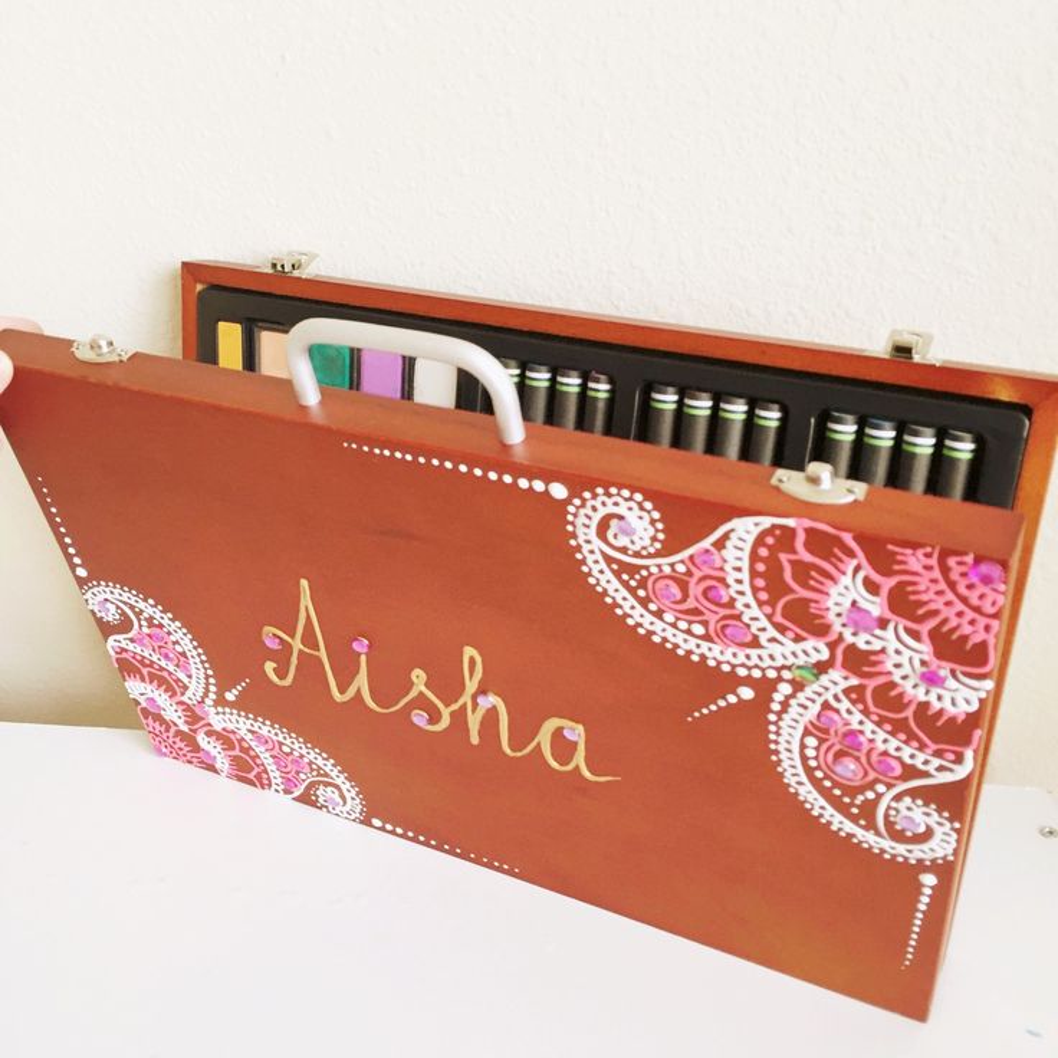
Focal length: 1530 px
Measure the metal latch at pixel 818,485 for me, longest side. Use millimeters. Answer in a sentence.
Answer: The real-world length of the metal latch at pixel 818,485 comes to approximately 31 mm.
I want to know how far the white plastic carry handle is from the camera. Use millimeters. Answer in a sentence.
Answer: In this image, the depth of the white plastic carry handle is roughly 531 mm.
How far does the white plastic carry handle extend at its longest in millimeters? Answer in a sentence.
Answer: The span of the white plastic carry handle along its longest direction is 82 mm.
